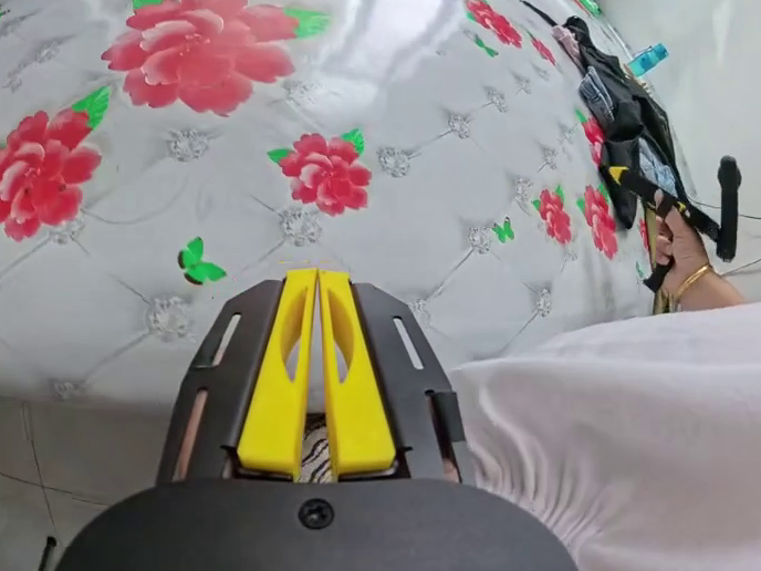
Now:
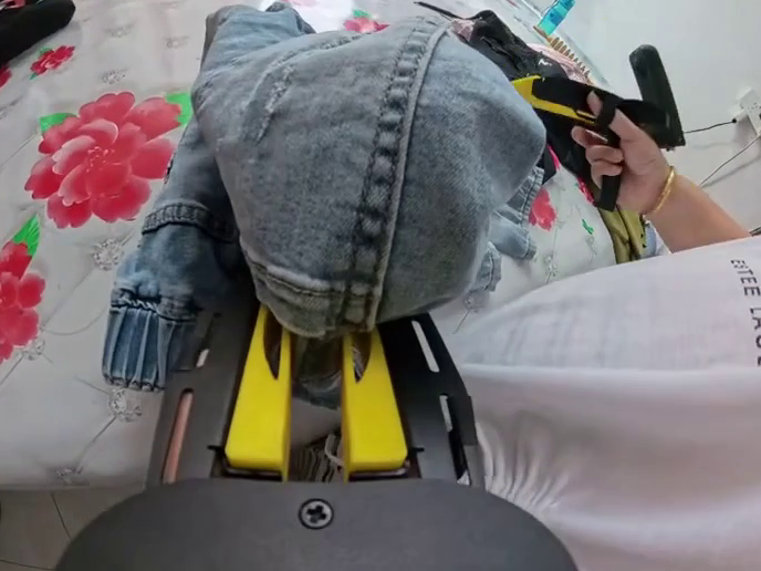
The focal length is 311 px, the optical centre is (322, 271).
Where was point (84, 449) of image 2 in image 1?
[98, 364]
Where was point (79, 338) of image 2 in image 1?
[128, 230]
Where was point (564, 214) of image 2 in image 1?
[624, 250]
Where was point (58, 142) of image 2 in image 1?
[151, 20]
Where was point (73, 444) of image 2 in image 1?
[87, 355]
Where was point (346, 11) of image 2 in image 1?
out of view
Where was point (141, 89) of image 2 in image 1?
out of view
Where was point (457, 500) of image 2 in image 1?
on the gripper
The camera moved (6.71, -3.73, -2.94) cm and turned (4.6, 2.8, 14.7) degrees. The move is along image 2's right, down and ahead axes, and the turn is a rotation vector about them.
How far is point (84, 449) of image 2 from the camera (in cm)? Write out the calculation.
Same point in image 1: (98, 364)
Lens distortion: too large to triangulate
Estimated depth ≈ 20.6 cm
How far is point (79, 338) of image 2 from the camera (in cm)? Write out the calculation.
Same point in image 1: (128, 230)
Lens distortion: too large to triangulate
Estimated depth ≈ 23.6 cm
